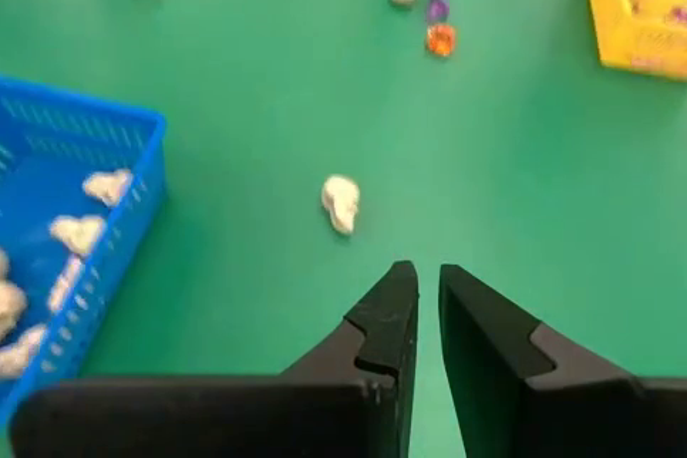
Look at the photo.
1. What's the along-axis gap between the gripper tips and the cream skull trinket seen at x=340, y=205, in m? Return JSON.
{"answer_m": 0.156}
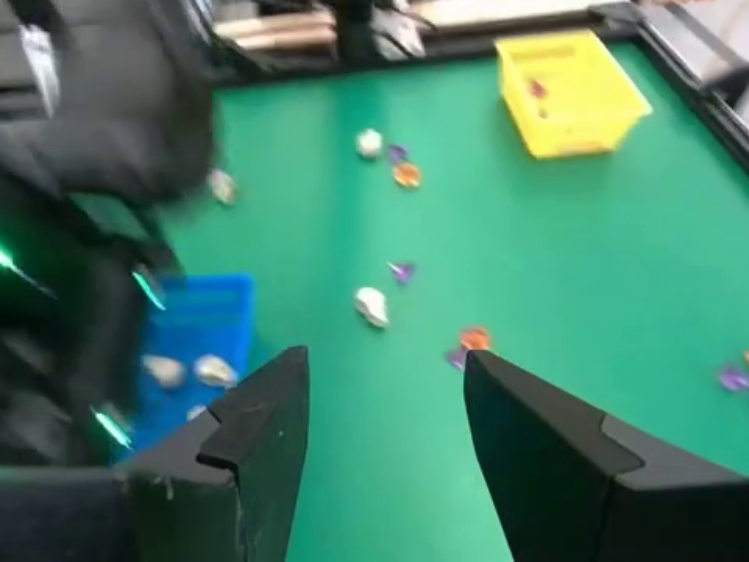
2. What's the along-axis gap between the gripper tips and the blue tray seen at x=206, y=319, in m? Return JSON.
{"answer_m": 0.292}
